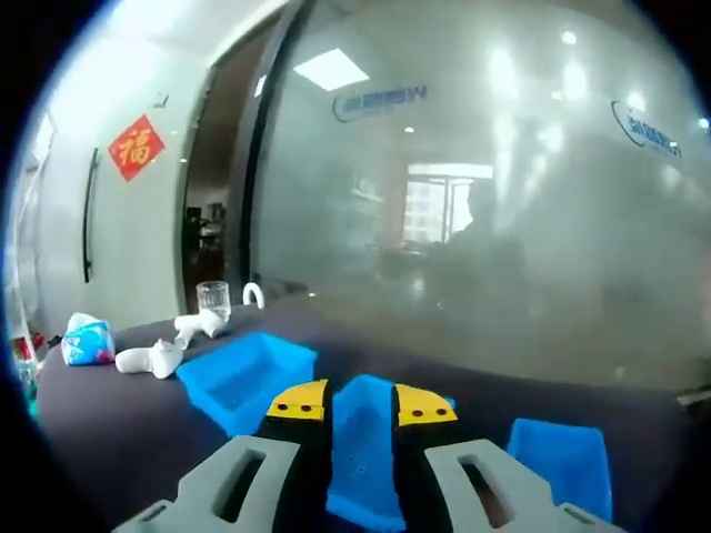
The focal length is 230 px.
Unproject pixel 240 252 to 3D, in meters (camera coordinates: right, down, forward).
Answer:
(-0.399, -0.067, 0.663)

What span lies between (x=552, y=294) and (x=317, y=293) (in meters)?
0.508

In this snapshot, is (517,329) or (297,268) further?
(297,268)

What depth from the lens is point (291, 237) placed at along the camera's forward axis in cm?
59.2

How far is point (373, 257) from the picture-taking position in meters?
0.471

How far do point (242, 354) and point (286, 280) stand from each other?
34.2 centimetres

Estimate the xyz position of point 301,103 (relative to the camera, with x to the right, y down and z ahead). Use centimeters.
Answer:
(-18.6, -48.2, 52.0)

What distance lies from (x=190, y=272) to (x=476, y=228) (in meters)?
1.589

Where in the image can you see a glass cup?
[213, 298]

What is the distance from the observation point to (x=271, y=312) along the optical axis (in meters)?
0.569

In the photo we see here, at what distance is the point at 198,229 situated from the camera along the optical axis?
3.828ft

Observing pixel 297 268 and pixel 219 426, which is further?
pixel 297 268

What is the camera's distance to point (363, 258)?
484 millimetres

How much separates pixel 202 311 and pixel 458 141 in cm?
58.4

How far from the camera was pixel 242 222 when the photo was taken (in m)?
0.649

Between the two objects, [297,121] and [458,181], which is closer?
[458,181]

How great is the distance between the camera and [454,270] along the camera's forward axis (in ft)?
1.282

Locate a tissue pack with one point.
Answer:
(87, 339)

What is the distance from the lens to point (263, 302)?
61.2 centimetres
